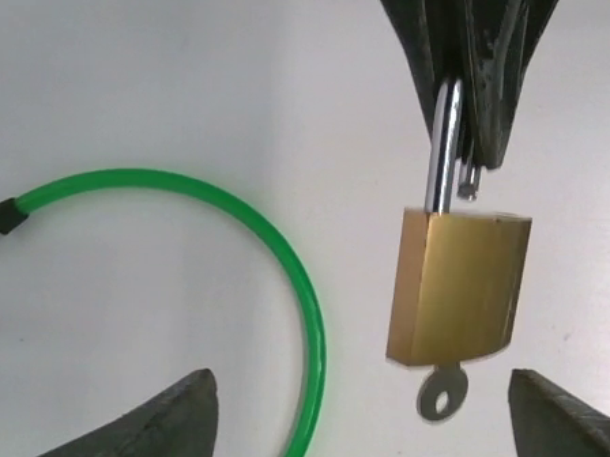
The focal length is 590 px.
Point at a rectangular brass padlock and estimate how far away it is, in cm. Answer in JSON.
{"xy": [462, 248], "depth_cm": 14.9}
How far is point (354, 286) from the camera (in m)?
0.39
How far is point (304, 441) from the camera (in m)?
0.38
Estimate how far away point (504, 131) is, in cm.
16.3
